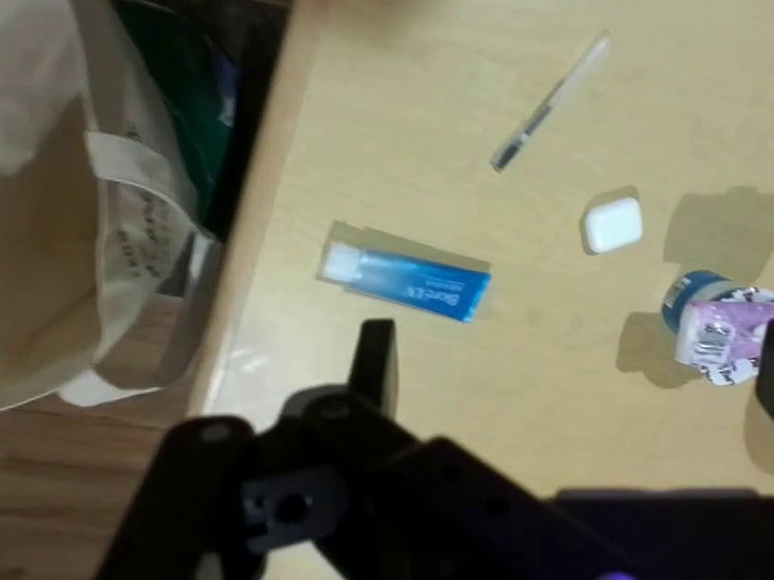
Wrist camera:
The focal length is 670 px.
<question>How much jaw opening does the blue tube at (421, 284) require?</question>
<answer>4.2 centimeters</answer>
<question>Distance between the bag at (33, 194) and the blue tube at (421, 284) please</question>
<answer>43.2 centimeters</answer>
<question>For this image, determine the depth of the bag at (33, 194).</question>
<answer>69.9 centimeters</answer>
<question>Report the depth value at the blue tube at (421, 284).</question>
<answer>58.7 centimeters</answer>
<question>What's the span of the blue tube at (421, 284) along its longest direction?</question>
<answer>14.4 centimeters</answer>
